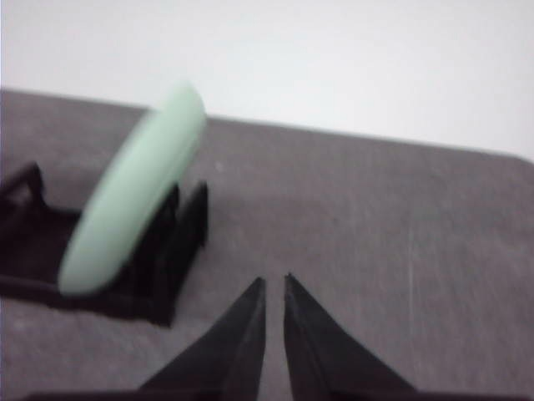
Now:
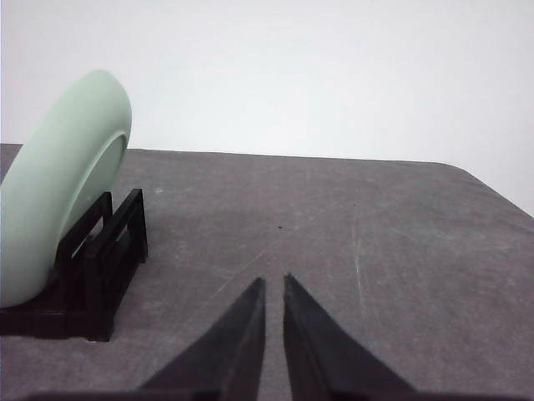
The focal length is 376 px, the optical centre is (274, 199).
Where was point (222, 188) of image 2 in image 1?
[280, 168]
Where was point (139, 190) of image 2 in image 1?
[204, 182]
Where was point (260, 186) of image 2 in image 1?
[319, 170]
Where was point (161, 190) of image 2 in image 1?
[221, 166]
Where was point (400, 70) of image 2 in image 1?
[488, 51]
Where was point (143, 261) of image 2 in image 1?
[203, 247]
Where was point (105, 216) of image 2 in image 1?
[173, 207]
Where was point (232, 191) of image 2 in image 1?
[290, 173]
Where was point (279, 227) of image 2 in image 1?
[334, 220]
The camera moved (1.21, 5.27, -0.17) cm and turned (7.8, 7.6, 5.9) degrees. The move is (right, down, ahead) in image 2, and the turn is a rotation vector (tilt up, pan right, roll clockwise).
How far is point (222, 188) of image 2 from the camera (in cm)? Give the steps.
In image 1: (280, 168)
Lens distortion: small
Without the rotation = (280, 168) rotated by (-7.8, -7.6, -5.9) degrees = (229, 221)
Disparity in y = 221 − 188 = 33 px
Pixels from centre = 221 − 199 = 22 px
Depth = (focal length × move down − pixels from centre × move ahead) / disparity = (376 × 5.27 − 22 × (-0.17)) / 33 = (1981.52 − (-3.74)) / 33 = 1985.26 / 33 = 60.2 cm
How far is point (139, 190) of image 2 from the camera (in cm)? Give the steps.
In image 1: (204, 182)
Lens distortion: small
Without the rotation = (204, 182) rotated by (-7.8, -7.6, -5.9) degrees = (152, 244)
Disparity in y = 244 − 190 = 54 px
Pixels from centre = 244 − 199 = 45 px
Depth = (focal length × move down − pixels from centre × move ahead) / disparity = (376 × 5.27 − 45 × (-0.17)) / 54 = (1981.52 − (-7.65)) / 54 = 1989.17 / 54 = 36.8 cm
